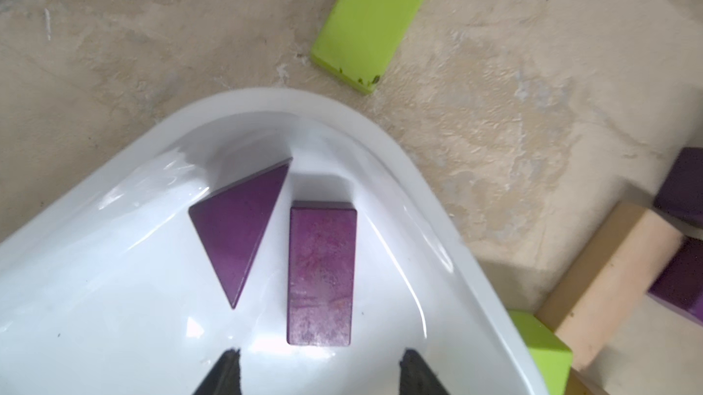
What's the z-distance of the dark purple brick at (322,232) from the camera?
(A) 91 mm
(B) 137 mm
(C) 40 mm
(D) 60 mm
B
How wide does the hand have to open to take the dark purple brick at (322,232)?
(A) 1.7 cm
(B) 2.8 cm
B
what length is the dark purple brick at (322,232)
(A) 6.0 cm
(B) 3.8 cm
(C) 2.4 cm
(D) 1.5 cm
A
